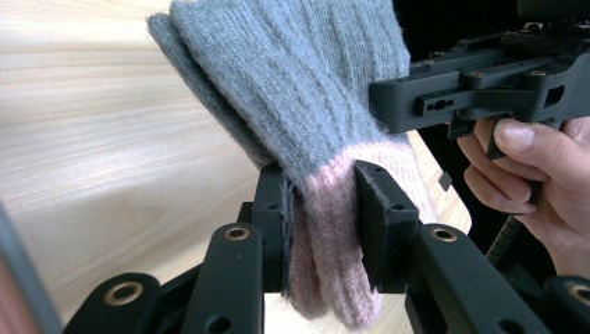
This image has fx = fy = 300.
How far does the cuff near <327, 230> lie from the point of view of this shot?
Roughly 8.8 centimeters

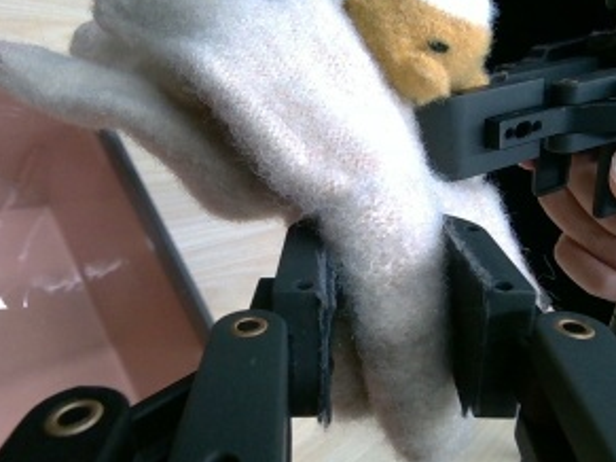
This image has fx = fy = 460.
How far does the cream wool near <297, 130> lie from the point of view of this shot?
Roughly 8.5 centimeters

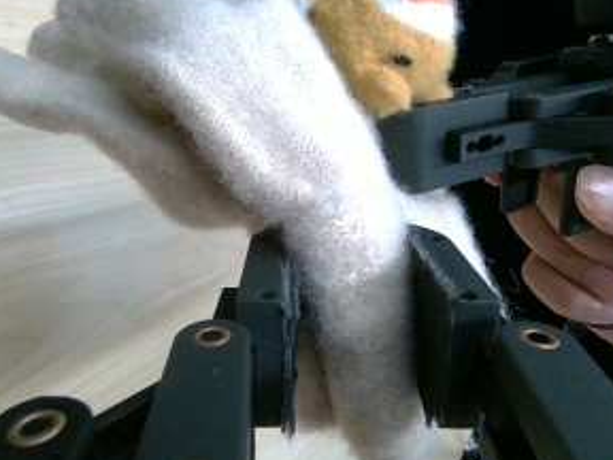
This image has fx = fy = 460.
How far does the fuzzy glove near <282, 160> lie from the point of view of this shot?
Roughly 8.7 centimeters

